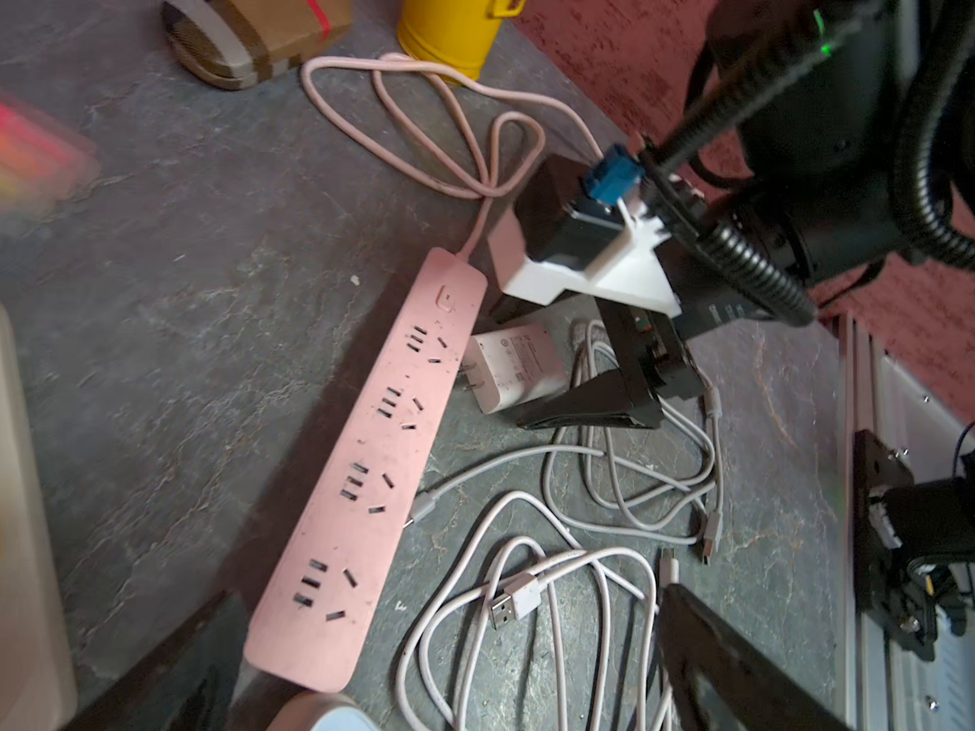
Input: What's the distance from the claw tips to the white charger block @ <514, 369> (inches)?
Output: 7.2 inches
Input: What's the distance from the claw tips to the pink power strip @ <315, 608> (inches)?
Output: 3.9 inches
